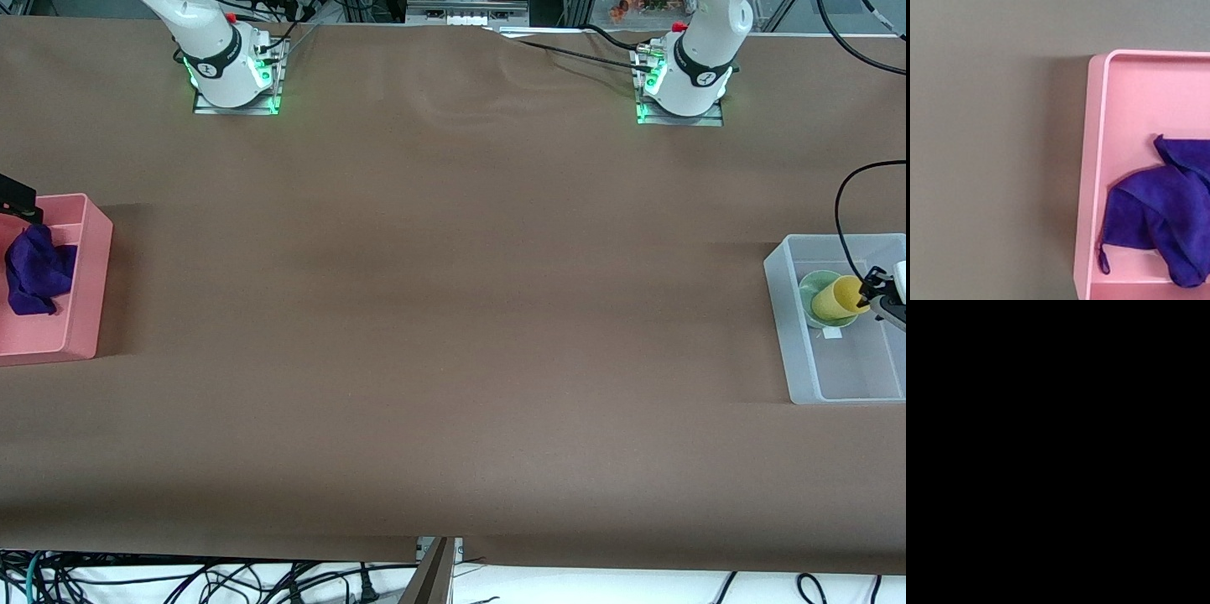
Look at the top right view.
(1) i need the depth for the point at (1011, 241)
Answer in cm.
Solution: about 60.9 cm
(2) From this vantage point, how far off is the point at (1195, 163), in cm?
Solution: about 60.1 cm
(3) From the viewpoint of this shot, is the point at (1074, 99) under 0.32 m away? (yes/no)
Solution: no
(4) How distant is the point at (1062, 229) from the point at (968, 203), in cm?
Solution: about 12.9 cm
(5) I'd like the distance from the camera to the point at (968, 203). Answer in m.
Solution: about 0.584 m
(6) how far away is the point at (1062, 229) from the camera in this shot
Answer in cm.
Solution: about 61.8 cm
